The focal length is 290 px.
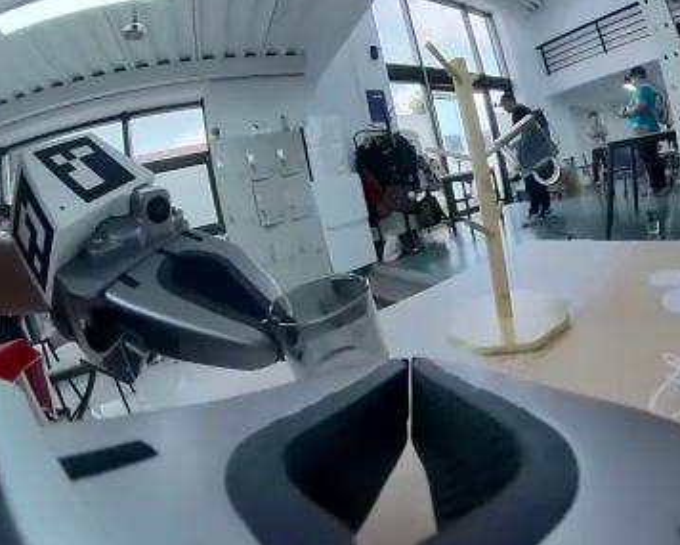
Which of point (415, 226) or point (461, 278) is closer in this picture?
point (461, 278)

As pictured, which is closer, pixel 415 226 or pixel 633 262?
pixel 633 262

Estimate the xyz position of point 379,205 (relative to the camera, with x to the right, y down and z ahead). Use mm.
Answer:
(422, -739, 3123)

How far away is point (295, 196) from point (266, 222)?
0.383 m

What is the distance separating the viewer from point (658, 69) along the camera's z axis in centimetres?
217.3

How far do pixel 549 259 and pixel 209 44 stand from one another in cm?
340.6

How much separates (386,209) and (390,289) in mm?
1046

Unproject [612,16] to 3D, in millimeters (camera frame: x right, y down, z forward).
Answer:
(4583, -4403, 2321)

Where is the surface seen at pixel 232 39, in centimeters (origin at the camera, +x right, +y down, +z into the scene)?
(-120.9, -223.3, 232.5)

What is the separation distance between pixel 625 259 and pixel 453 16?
18.885ft

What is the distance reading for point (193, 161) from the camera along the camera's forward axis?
3112mm

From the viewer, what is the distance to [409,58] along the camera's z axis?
3540 mm

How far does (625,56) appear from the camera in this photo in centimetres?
253.8

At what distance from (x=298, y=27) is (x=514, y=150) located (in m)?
3.177

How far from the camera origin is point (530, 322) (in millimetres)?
292

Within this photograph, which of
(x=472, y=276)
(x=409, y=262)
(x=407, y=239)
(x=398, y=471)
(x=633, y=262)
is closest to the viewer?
(x=398, y=471)

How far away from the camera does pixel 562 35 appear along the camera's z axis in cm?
330.8

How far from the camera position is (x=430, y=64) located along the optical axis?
3614 mm

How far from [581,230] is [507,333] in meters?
2.480

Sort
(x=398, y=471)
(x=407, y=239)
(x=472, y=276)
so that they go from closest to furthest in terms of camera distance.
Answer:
(x=398, y=471)
(x=472, y=276)
(x=407, y=239)

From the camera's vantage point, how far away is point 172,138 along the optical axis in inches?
117.31

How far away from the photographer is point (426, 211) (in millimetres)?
3373

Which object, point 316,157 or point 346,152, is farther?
point 346,152
